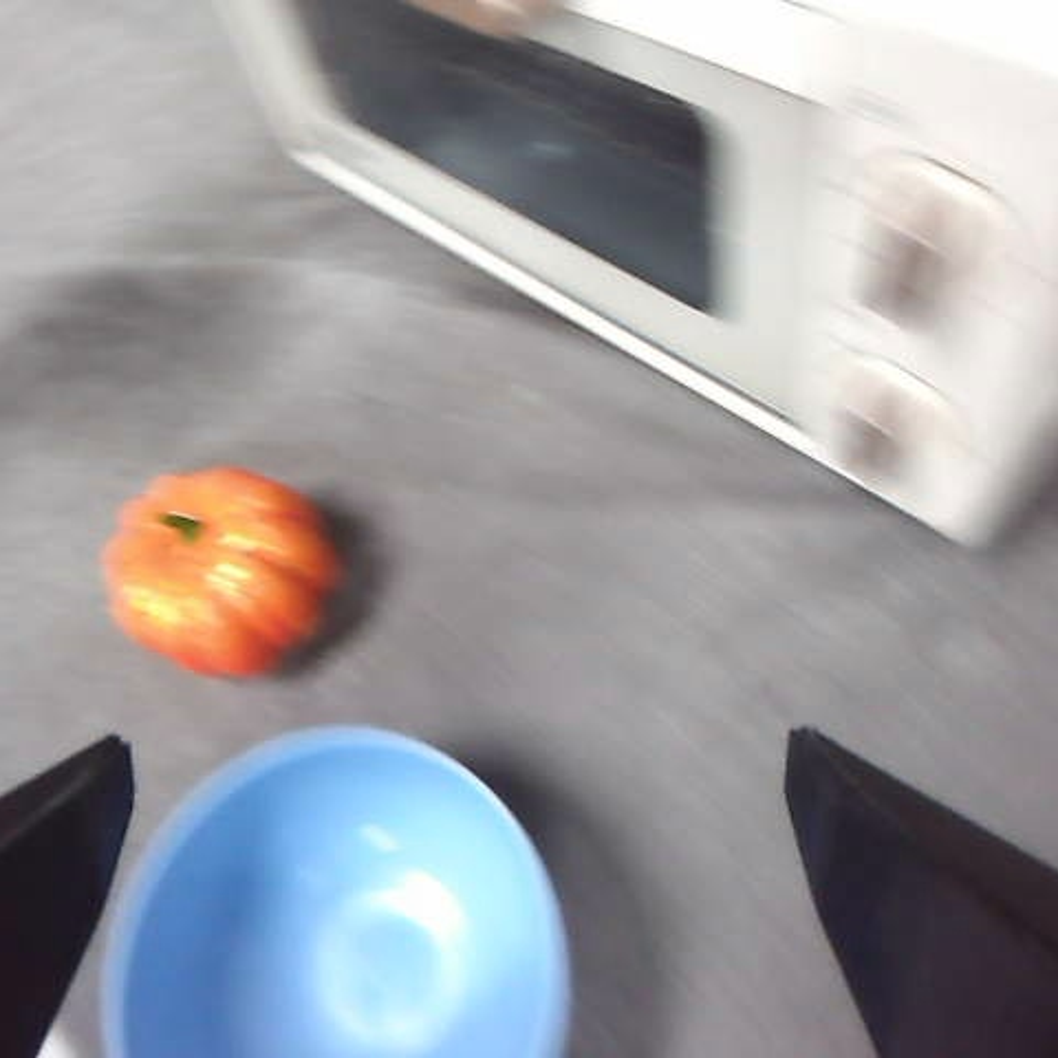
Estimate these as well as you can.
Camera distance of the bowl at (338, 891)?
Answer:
35.0 cm.
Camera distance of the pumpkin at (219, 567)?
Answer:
36.9 cm.
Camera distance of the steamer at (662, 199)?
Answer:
32.8 cm.
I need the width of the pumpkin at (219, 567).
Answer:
8.9 cm.
